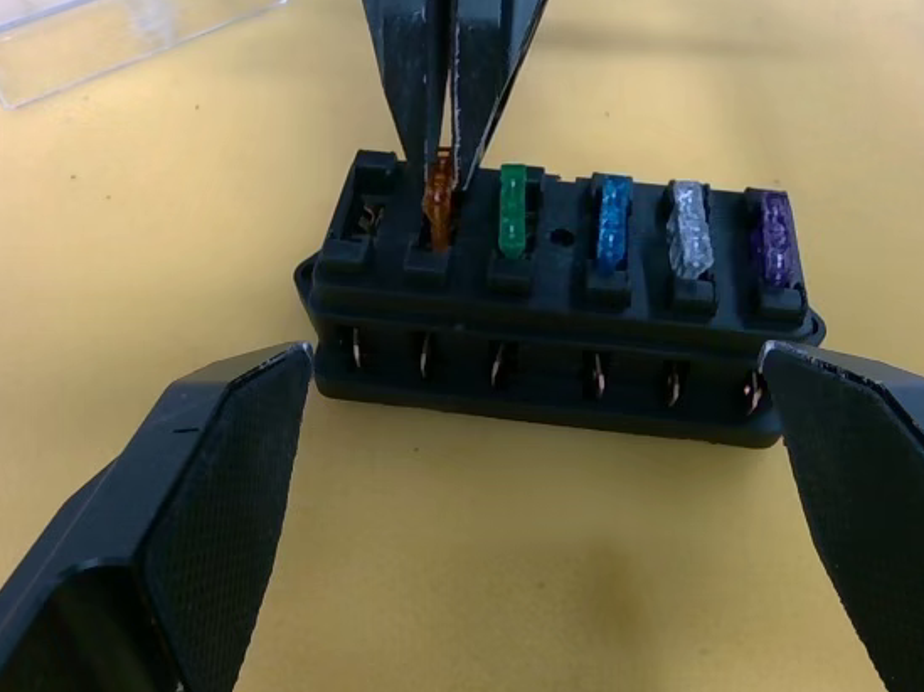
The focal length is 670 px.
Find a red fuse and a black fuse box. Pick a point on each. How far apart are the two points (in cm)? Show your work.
Red fuse: at (438, 186), depth ≈ 12.4 cm
Black fuse box: at (465, 329), depth ≈ 12.2 cm
Gap across the image ≈ 2.7 cm
Depth gap = 12.4 - 12.2 = 0.2 cm
Straight-line distance = √(gap across the image² + depth gap²) = √(2.7² + 0.2²) = 2.7 cm
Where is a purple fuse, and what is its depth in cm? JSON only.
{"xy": [775, 233], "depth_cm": 12.2}
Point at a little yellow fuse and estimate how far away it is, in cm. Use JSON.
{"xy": [514, 174], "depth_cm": 12.6}
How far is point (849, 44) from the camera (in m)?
0.209
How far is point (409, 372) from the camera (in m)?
0.134
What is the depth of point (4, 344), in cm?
14.7
